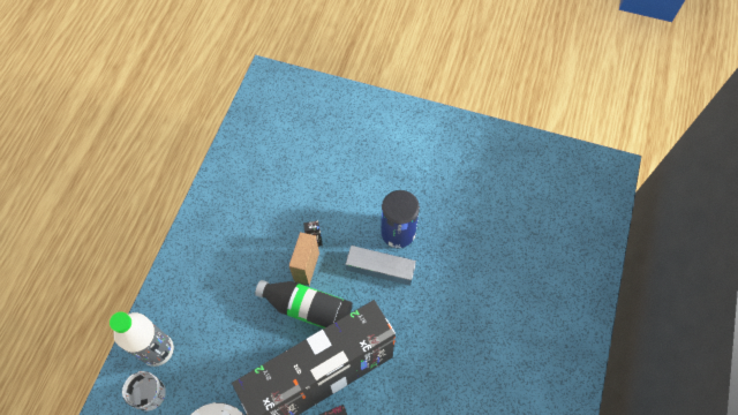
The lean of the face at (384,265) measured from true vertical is 90 degrees.
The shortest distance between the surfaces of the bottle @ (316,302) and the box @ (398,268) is 6.3cm.
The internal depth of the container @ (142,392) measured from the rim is 4.4cm.
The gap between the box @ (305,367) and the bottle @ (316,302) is 1.4cm.
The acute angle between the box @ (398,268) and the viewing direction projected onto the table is 75 degrees.
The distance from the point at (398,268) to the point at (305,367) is 28.9cm.
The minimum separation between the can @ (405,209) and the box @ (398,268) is 2.6cm.
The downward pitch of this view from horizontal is 65 degrees.
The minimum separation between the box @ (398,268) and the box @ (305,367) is 9.2cm.
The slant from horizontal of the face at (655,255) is 90 degrees.
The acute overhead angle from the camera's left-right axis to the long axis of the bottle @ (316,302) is 19 degrees.
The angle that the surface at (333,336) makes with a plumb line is 90 degrees.
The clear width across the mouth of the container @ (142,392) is 5.6cm.
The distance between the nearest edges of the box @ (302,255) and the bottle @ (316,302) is 1.0cm.
